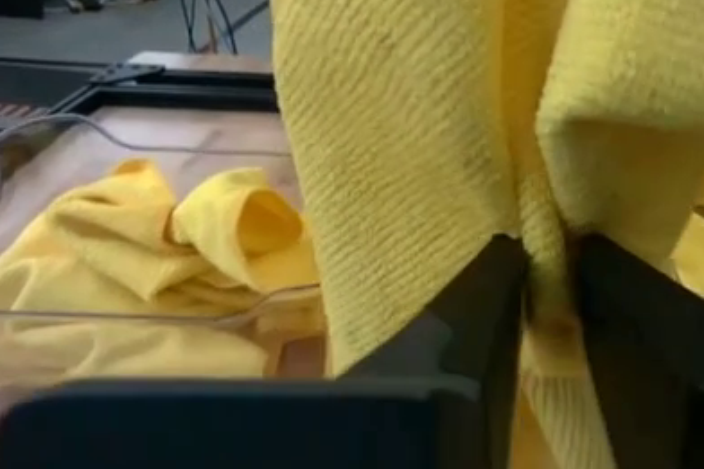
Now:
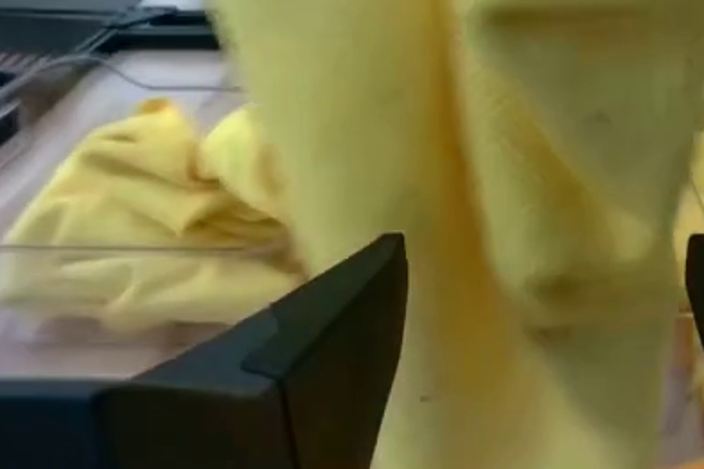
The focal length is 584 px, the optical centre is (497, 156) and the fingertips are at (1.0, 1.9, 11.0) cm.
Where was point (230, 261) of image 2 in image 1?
[198, 330]
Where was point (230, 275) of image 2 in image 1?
[196, 345]
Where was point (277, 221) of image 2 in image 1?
[250, 289]
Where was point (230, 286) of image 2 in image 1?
[196, 356]
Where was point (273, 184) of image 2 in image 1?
[249, 250]
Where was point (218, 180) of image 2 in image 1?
[192, 245]
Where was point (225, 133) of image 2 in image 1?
[203, 196]
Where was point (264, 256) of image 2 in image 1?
[235, 325]
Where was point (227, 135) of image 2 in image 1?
[205, 198]
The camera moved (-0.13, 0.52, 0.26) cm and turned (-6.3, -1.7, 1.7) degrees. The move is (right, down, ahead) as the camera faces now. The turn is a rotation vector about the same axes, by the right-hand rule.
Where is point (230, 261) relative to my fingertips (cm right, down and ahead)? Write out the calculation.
In image 1: (198, 330)
Lens distortion: small
With the camera's turn undone = (198, 330) rotated by (6.3, 1.7, -1.7) degrees = (231, 268)
Disparity in y = 268 − 261 = 7 px, too small to triangulate
Depth ≈ 31.6 cm
Right of the camera = (x − centre x) × depth / focal length = (230 − 497) × 31.6 / 584 = -14.4 cm
Down from the camera = (y − centre y) × depth / focal length = (261 − 156) × 31.6 / 584 = 5.7 cm
From the fingertips = (right, down, depth) − fingertips = (-14.4, 5.7, 31.6) − (1.0, 1.9, 11.0) = (-15.4, 3.8, 20.6) cm
Between the fingers? no
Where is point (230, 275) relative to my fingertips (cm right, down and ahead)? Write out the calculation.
In image 1: (196, 345)
Lens distortion: small
With the camera's turn undone = (196, 345) rotated by (6.3, 1.7, -1.7) degrees = (230, 282)
Disparity in y = 282 − 275 = 7 px, too small to triangulate
Depth ≈ 31.1 cm
Right of the camera = (x − centre x) × depth / focal length = (230 − 497) × 31.1 / 584 = -14.2 cm
Down from the camera = (y − centre y) × depth / focal length = (275 − 156) × 31.1 / 584 = 6.3 cm
From the fingertips = (right, down, depth) − fingertips = (-14.2, 6.3, 31.1) − (1.0, 1.9, 11.0) = (-15.2, 4.4, 20.1) cm
Between the fingers? no
